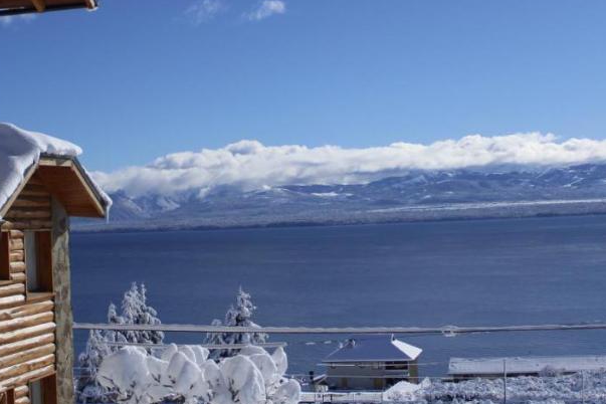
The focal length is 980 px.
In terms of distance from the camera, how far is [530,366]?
172 feet

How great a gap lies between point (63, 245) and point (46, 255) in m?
0.29

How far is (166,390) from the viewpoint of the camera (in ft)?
22.9

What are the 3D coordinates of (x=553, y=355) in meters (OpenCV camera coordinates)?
(16.07, 9.80, 63.79)

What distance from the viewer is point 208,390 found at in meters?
6.93

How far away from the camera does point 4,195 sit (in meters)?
10.1

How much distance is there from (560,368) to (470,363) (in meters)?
4.97

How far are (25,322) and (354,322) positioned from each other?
215ft

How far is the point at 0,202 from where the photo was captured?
32.6 feet

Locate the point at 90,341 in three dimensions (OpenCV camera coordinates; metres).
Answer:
(-4.97, 3.25, 23.09)

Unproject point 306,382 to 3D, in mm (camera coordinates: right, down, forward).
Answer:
(115, 7076, 38996)

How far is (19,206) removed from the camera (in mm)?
12131

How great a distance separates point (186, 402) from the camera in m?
6.92

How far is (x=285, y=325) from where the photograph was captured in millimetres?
76140

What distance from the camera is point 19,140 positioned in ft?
37.2
